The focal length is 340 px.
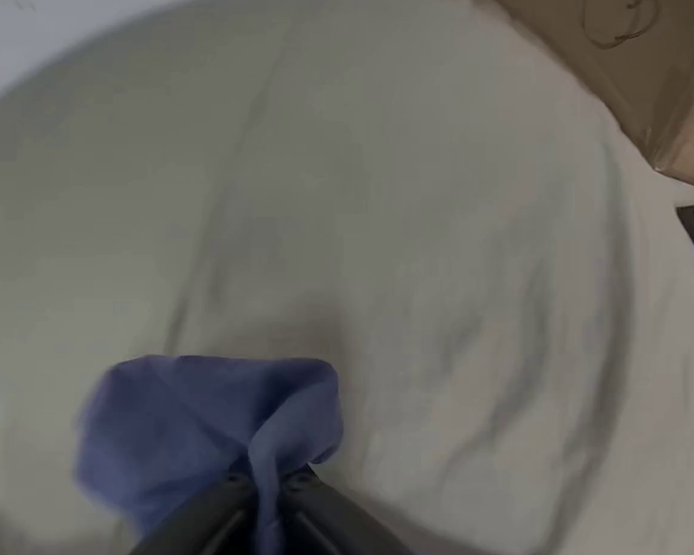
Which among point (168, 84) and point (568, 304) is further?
point (168, 84)

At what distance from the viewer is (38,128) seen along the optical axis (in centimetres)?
36.0

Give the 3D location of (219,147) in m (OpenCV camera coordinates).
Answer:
(-0.099, -0.110, 0.256)

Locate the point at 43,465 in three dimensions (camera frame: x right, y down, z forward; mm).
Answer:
(-191, 120, 135)

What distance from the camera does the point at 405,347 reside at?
172 millimetres

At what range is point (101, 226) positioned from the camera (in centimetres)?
22.6

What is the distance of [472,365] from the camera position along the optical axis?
167mm

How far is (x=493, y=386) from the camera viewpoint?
161 mm

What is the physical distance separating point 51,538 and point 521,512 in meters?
0.275

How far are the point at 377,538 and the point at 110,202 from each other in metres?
0.299

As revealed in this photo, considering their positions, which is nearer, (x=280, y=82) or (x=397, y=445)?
(x=397, y=445)

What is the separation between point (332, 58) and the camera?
32.1cm

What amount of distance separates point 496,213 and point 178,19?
680 mm

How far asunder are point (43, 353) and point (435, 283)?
0.270 metres

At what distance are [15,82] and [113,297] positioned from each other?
93.7 cm

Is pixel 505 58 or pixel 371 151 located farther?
pixel 505 58

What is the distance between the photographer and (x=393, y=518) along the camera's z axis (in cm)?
13.2

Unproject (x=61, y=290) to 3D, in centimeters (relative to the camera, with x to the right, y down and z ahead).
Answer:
(-21.7, 0.5, 19.9)

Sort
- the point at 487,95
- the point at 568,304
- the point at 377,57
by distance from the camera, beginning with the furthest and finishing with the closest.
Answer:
the point at 377,57 > the point at 487,95 > the point at 568,304

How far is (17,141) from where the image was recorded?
361 millimetres

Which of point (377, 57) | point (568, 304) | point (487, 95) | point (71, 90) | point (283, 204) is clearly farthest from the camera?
point (71, 90)

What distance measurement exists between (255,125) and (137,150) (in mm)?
119

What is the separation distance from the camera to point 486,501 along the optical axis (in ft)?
0.441
